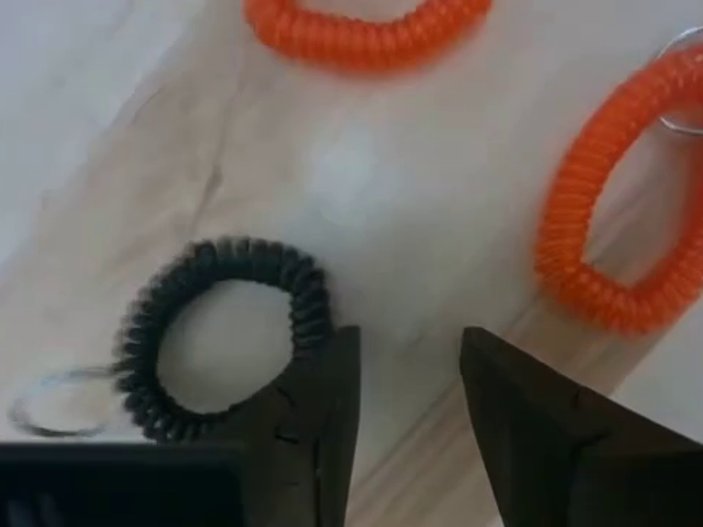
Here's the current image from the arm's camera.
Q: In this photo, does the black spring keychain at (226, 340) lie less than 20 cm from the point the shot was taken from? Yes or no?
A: Yes
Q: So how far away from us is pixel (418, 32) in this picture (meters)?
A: 0.102 m
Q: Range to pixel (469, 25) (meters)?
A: 0.103 m
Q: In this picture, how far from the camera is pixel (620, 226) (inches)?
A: 4.0 in
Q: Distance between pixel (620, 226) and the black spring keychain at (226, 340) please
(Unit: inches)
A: 3.7 in
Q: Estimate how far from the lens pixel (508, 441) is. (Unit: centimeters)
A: 7.9 cm
